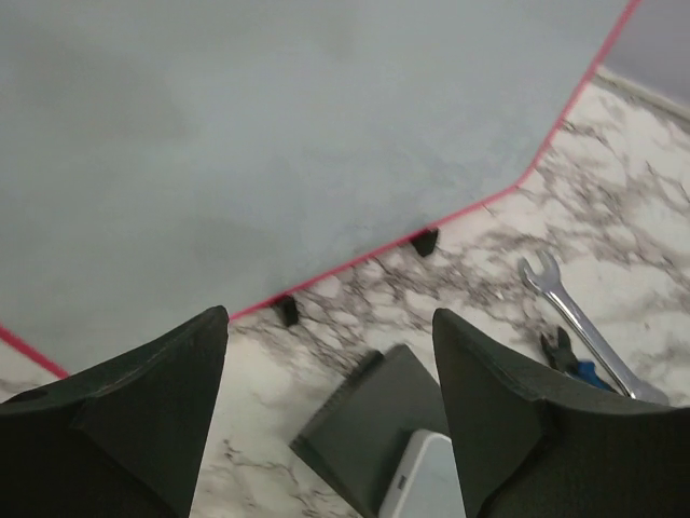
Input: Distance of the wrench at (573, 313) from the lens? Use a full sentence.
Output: Along the camera's viewing axis, the wrench at (573, 313) is 42.5cm out.
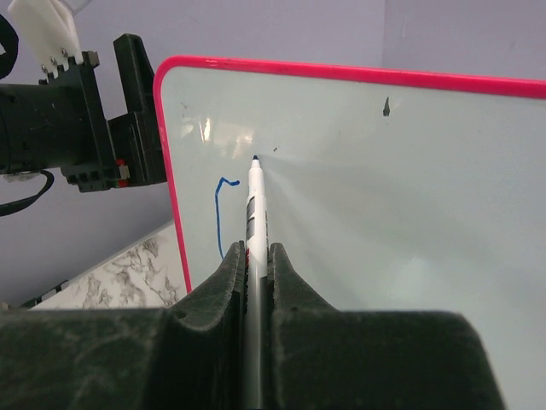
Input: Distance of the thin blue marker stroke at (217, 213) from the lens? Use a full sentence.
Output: Along the camera's viewing axis, the thin blue marker stroke at (217, 213) is 22.7cm out.
